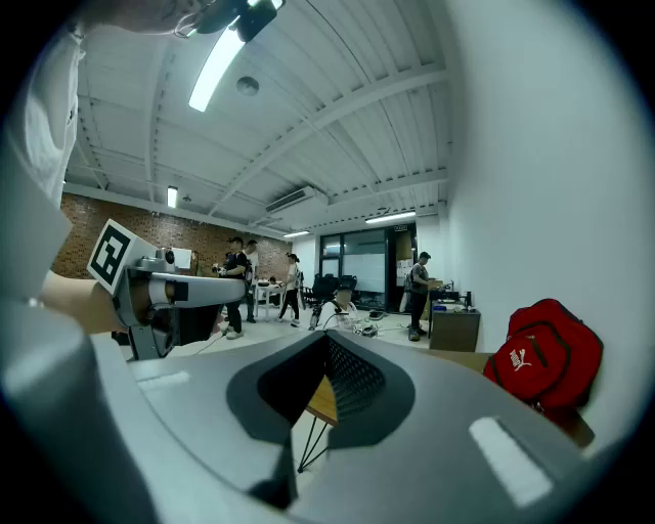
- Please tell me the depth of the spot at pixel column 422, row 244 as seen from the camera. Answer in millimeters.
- Roughly 3488 millimeters from the viewpoint.
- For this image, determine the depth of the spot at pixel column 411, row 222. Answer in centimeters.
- Looks like 392.0 centimeters.
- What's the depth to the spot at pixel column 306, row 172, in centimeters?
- 250.1 centimeters.
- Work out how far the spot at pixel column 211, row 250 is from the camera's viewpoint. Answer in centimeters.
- Estimated at 402.4 centimeters.
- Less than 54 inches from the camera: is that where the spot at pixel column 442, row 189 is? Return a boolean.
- false
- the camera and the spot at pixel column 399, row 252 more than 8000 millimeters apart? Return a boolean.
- false
